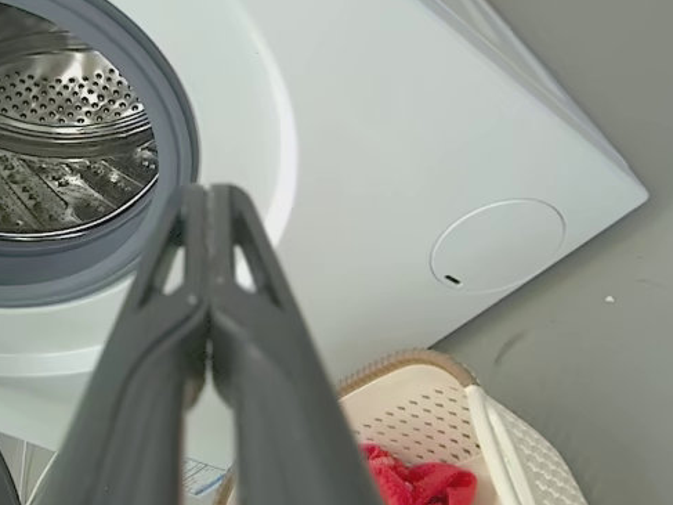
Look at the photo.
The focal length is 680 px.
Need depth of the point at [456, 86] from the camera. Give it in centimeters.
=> 49.8
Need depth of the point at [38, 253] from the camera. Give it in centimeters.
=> 63.2
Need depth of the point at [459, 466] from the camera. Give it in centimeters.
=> 65.8
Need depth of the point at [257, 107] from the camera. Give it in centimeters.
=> 49.6
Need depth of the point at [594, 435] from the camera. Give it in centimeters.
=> 61.3
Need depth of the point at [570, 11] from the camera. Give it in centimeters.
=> 81.1
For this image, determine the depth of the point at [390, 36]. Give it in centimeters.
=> 45.6
